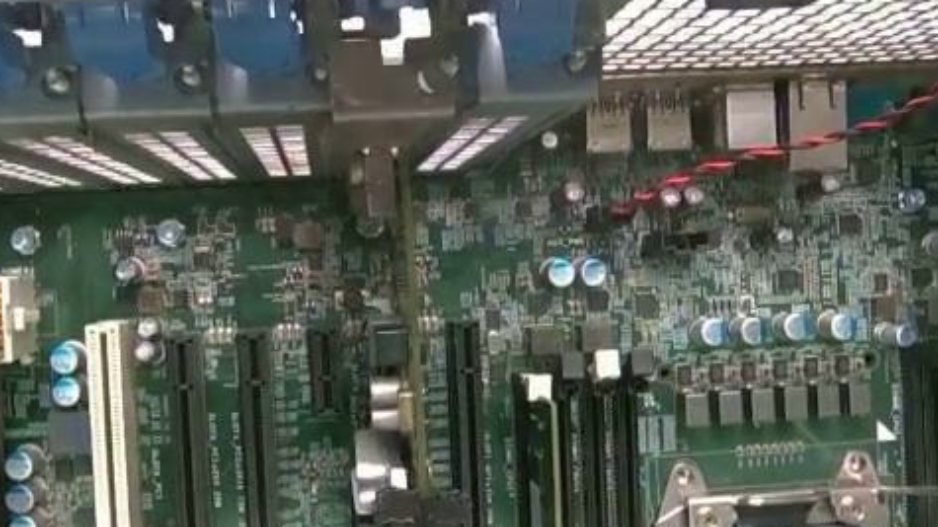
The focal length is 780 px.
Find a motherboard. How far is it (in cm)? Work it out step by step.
Pixel: (650, 387)
Opposite edges: (35, 359), (903, 387)
Span in pixels = √((903 − 35)² + (387 − 359)²) = 868 px
Real span ≈ 26.6 cm
Depth = focal length × real span / span in pixels = 780 × 26.6 / 868 = 23.9 cm
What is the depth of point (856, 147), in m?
0.241
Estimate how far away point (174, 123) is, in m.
0.128
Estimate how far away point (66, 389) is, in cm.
22.0
